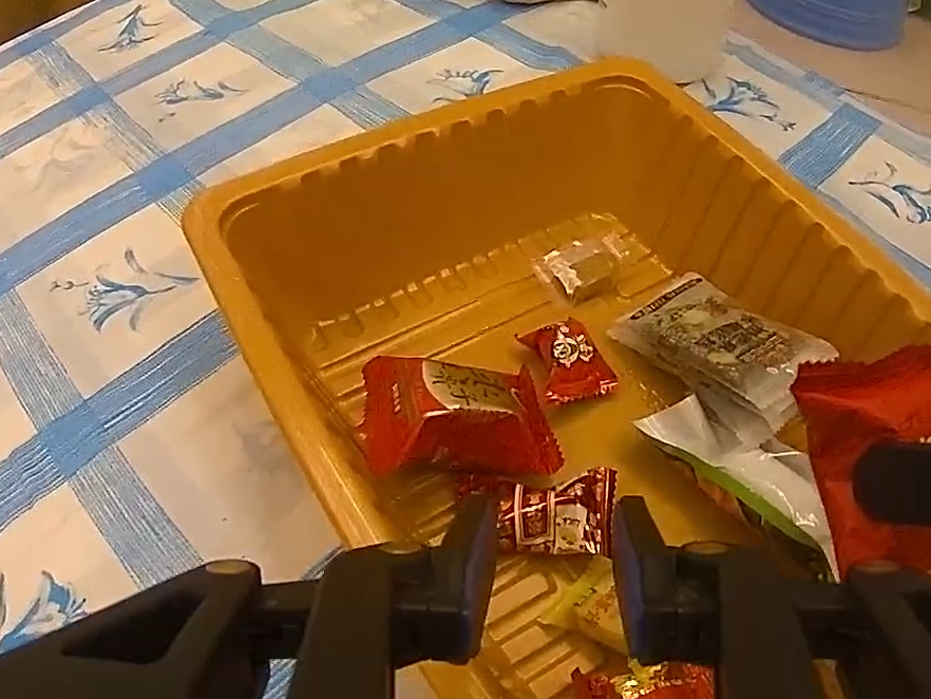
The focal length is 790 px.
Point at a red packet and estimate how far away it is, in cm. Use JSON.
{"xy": [428, 412], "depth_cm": 24.8}
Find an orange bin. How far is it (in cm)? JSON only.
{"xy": [398, 235], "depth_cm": 31.6}
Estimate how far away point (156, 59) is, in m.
0.444
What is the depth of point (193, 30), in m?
0.469
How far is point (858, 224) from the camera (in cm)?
39.0
